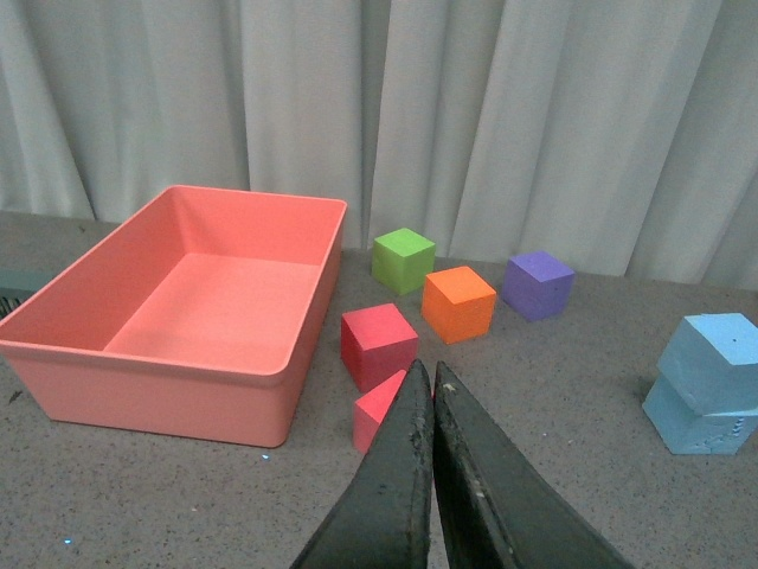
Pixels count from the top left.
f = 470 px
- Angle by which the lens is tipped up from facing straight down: 58 degrees
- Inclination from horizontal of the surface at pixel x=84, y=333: 89 degrees
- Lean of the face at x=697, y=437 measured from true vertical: 3 degrees
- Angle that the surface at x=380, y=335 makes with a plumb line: 89 degrees
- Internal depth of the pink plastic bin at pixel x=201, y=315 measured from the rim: 10.0 centimeters
